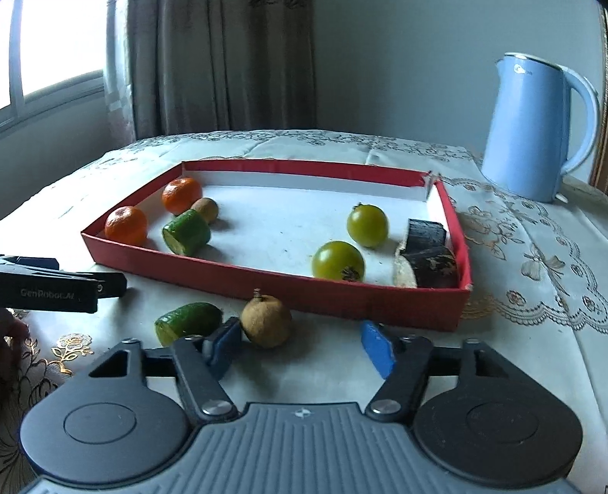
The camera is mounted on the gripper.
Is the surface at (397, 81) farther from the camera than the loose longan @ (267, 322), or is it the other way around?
The surface at (397, 81).

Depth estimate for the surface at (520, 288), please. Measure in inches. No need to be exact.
7 in.

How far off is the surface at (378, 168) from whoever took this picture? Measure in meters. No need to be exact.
0.30 m.

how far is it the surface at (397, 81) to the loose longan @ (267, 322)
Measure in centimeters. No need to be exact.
117 cm.

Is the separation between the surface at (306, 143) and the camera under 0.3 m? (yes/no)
No.

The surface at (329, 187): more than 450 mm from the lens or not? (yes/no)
No.

